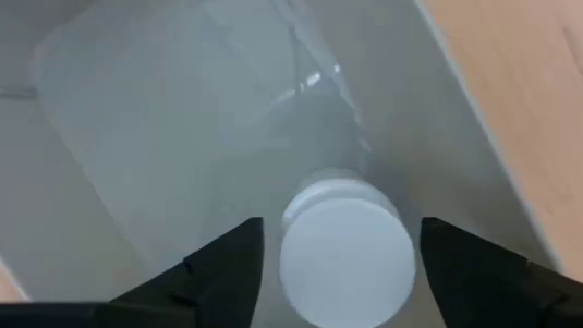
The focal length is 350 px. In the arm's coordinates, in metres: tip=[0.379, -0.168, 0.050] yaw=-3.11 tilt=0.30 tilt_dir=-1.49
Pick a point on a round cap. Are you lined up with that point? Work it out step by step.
Round cap: at (347, 267)
Where the gripper would land: (339, 230)
Offset right in the image ≈ 0.000 m
Offset up in the image ≈ -0.005 m
Image right, in the arm's axes = (cos(yaw), sin(yaw)) = (cos(-3.11), sin(-3.11)) = (-1.000, -0.032)
Image up, in the arm's axes = (-sin(yaw), cos(yaw)) = (0.032, -1.000)
Move = offset right × image right + offset up × image up = 0.000 × (-1.000, -0.032) + (-0.005) × (0.032, -1.000) = (0.000, 0.005) m
Goal = tip + move = (0.379, -0.168) + (0.000, 0.005) = (0.379, -0.163) m
Length of the move = √(0.000² + 0.005²) = 0.005 m
Lined up (within 0.02 m)? 0.005 < 0.02, so yes
